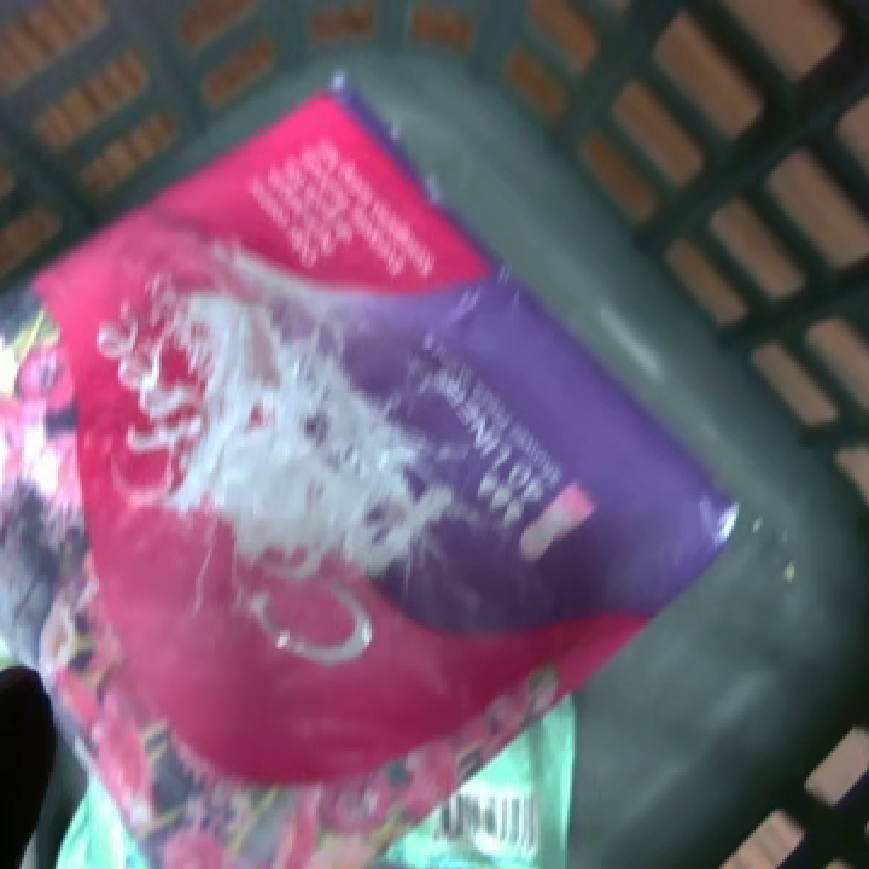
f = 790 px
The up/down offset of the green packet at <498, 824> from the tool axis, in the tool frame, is 10 cm down.
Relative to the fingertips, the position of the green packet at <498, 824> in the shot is lower.
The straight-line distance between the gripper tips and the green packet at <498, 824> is 11 cm.
